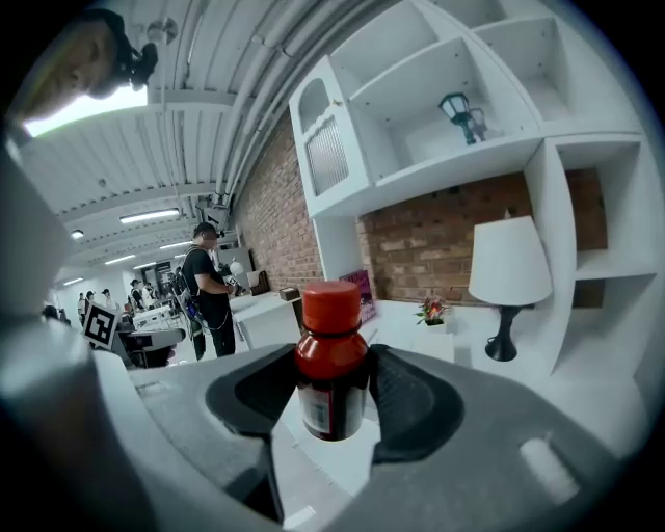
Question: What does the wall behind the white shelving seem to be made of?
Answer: It seems to be made of brick.

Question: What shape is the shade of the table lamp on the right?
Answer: It is a tapered cylinder, narrower at the top than at the bottom.

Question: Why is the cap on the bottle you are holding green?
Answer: It isn't green; the cap is red-orange.

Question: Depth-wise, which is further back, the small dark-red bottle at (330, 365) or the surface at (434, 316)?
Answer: the surface at (434, 316)

